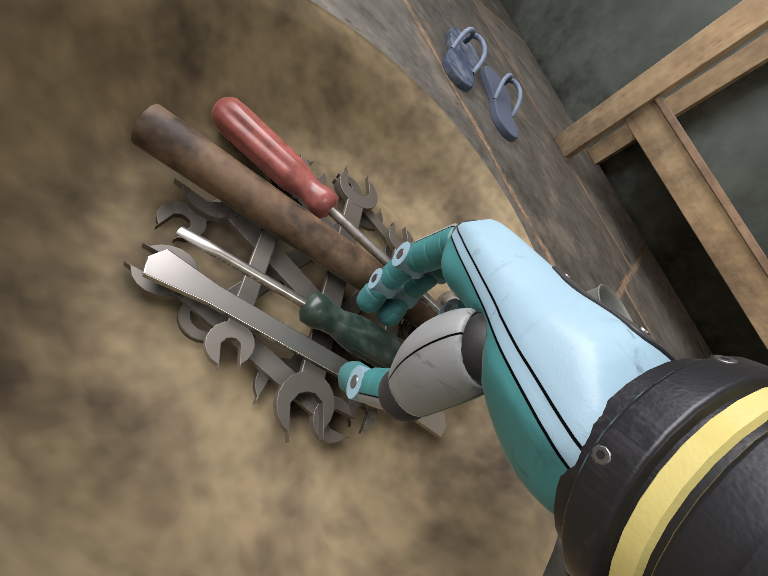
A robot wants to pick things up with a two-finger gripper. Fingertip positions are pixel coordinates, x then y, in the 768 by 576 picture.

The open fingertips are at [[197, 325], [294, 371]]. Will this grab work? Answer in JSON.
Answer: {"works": false, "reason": "too_narrow"}

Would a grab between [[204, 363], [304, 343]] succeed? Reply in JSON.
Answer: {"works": false, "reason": "too_narrow"}

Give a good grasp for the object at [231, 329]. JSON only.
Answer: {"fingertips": [[218, 399], [273, 309]]}

